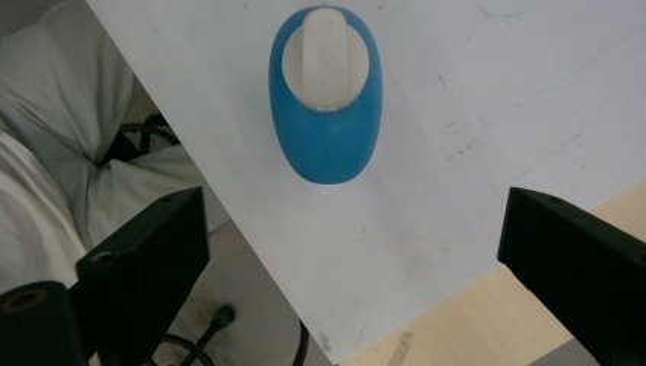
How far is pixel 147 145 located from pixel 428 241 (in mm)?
792

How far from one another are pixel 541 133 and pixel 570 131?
0.03m

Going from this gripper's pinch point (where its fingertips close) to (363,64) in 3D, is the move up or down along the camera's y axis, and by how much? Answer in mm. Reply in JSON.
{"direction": "up", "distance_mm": 51}

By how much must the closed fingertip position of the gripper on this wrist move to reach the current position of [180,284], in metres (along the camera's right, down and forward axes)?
(-0.044, 0.019, -0.030)

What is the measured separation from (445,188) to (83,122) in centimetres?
49.3

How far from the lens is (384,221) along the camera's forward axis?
0.32 meters

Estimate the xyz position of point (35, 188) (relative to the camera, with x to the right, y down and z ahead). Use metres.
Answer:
(-0.342, 0.007, 0.392)

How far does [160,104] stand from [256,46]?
106mm

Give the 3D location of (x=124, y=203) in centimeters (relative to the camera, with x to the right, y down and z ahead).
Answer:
(-26.8, 2.8, 44.4)

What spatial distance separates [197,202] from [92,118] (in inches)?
19.44

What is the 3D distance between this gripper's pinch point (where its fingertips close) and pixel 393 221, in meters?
0.22

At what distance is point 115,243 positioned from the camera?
0.219 ft

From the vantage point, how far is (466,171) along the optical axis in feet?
1.03

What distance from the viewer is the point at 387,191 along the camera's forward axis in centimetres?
31.8

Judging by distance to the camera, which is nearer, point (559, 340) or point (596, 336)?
point (596, 336)

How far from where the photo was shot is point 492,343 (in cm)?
34.2

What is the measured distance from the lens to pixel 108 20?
1.008ft

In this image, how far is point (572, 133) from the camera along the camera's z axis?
0.31 metres

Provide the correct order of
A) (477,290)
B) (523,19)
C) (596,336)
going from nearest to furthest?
(596,336), (523,19), (477,290)

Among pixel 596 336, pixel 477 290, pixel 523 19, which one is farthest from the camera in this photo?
pixel 477 290

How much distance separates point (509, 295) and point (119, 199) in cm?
48.9

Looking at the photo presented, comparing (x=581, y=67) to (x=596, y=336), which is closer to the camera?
(x=596, y=336)

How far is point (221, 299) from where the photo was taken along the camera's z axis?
105.4 cm

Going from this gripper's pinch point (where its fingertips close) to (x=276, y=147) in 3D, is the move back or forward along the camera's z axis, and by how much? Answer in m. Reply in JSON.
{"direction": "forward", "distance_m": 0.203}

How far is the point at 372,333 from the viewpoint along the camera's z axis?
1.082 feet

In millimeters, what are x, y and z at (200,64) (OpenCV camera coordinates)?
(-115, -110, 309)
